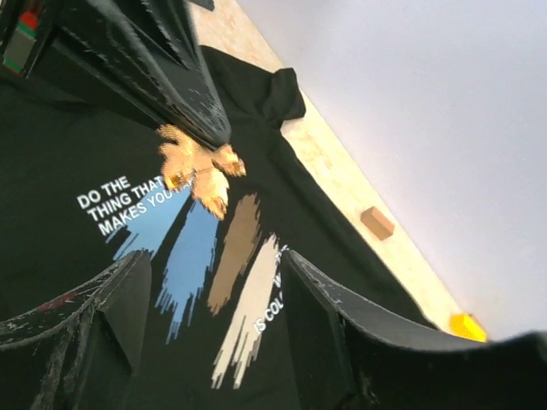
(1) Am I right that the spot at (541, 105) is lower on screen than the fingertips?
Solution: No.
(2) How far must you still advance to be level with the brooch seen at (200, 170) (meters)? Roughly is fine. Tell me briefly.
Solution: Looks like 0.04 m.
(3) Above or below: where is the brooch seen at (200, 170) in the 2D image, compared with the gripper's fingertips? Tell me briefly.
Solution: The brooch seen at (200, 170) appears above the gripper's fingertips in the 2D image.
